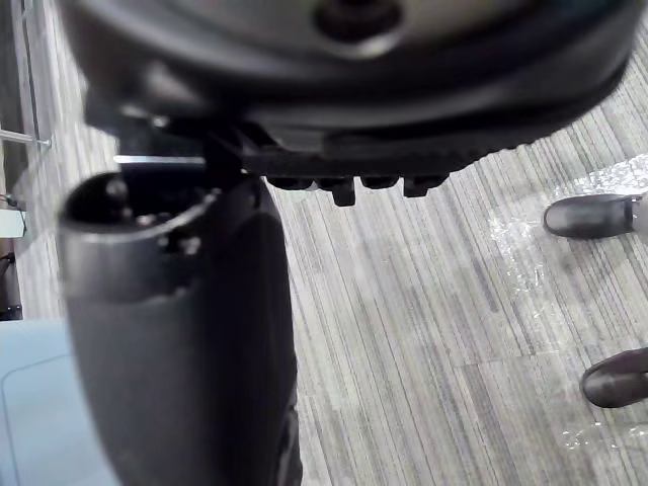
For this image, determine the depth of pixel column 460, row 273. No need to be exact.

I'd estimate 63 centimeters.

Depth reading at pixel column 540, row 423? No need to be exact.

I'd estimate 57 centimeters.

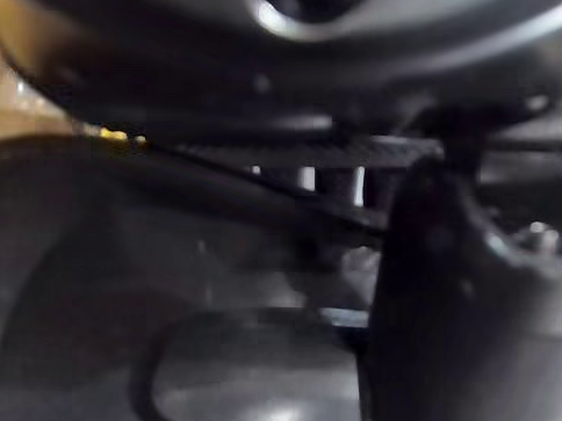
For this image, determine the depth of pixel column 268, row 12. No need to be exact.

I'd estimate 5 centimeters.

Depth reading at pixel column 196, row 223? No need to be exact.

I'd estimate 8 centimeters.

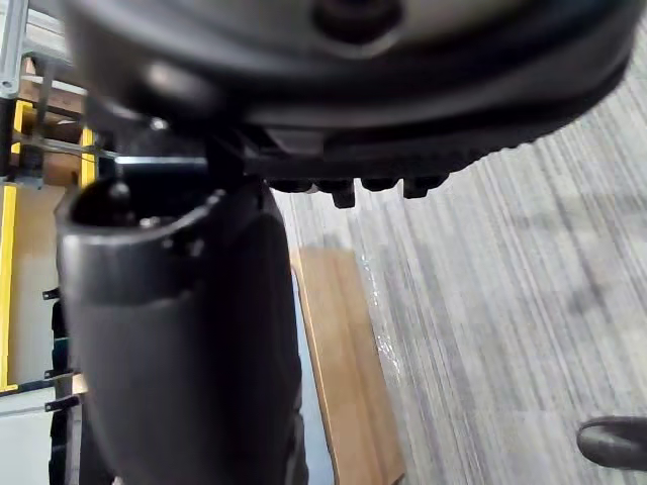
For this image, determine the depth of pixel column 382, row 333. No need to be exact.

I'd estimate 80 centimeters.

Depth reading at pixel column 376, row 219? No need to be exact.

I'd estimate 81 centimeters.

